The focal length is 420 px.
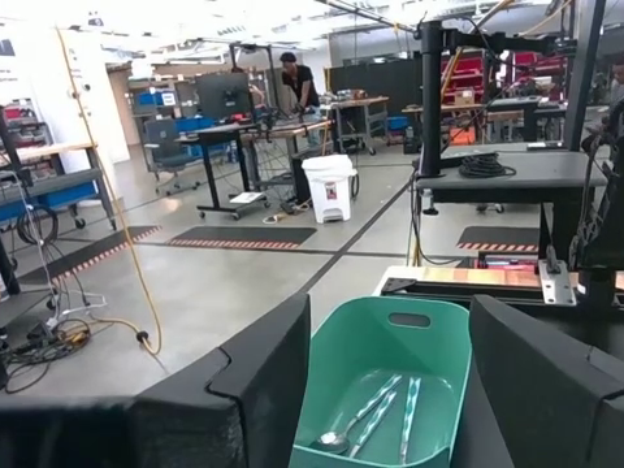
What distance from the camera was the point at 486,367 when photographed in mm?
90

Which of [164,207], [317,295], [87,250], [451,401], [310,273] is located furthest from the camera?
[164,207]

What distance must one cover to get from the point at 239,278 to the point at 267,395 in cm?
311.5

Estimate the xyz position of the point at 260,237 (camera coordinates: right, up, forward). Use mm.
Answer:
(-456, -30, 3901)

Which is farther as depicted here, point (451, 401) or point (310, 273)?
point (310, 273)

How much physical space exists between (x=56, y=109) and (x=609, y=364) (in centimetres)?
582.3

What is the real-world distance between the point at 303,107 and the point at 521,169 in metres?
4.628

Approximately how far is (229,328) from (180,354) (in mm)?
308

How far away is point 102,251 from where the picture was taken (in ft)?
13.300

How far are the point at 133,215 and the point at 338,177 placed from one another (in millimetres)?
2707

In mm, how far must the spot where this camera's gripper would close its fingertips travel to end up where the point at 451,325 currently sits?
482

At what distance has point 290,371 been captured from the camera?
82 millimetres

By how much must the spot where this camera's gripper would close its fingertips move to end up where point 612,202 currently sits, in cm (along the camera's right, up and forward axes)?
(37.9, 6.3, 41.3)

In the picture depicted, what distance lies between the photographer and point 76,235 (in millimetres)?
4531

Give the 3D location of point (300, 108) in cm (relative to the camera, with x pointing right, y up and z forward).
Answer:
(-12.8, 159.1, 539.3)

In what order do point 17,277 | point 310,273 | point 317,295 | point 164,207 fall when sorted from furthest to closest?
point 164,207 > point 17,277 > point 310,273 > point 317,295

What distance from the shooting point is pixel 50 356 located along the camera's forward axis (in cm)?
247.1

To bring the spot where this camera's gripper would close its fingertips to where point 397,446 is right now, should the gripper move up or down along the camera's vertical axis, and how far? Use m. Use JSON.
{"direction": "down", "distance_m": 0.230}

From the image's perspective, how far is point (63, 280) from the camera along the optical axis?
11.299 ft

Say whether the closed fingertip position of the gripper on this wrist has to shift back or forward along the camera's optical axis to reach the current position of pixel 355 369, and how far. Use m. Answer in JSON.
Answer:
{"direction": "forward", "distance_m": 0.490}

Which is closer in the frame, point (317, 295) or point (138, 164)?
point (317, 295)

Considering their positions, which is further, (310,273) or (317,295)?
(310,273)

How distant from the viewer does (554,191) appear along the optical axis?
945 mm

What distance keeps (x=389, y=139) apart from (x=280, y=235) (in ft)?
9.765

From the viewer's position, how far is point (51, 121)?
4903 millimetres

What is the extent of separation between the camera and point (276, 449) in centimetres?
7.5

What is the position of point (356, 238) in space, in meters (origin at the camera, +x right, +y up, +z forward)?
(0.385, -0.038, 3.546)
